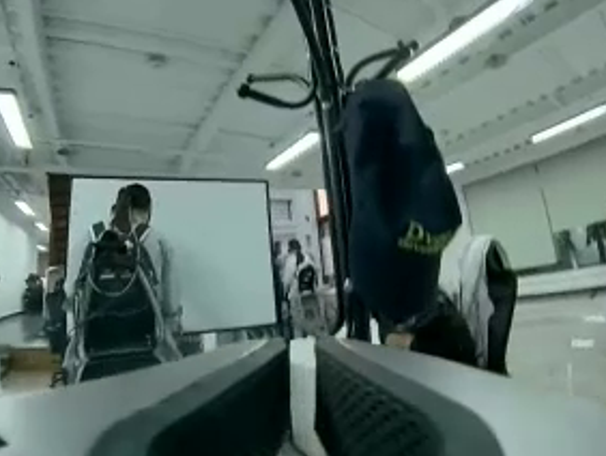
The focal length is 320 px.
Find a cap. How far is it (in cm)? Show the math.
Location: (407, 214)
Edge pixels: (353, 203), (456, 199)
Size in the image = sqrt((456 - 353)^2 + (203 - 199)^2) = 103 px
Real size: about 11.3 cm
Distance from the camera = focal length * real size / size in the image = 320 * 11.3 / 103 = 35.1 cm
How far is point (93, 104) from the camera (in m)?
3.181
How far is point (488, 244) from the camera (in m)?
1.493
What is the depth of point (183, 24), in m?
2.333
